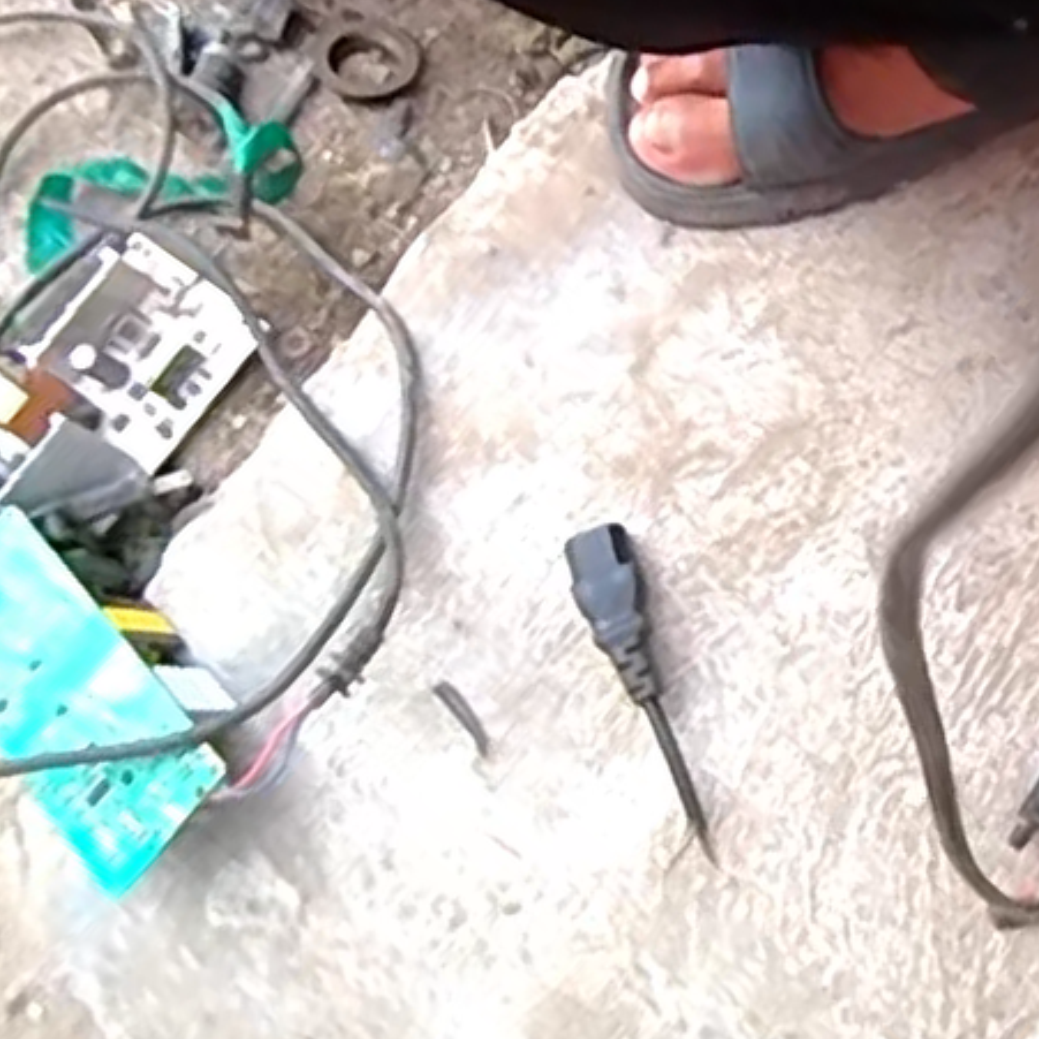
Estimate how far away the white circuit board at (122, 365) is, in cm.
59.9
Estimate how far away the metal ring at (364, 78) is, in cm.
66.8
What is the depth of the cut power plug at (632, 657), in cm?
48.4
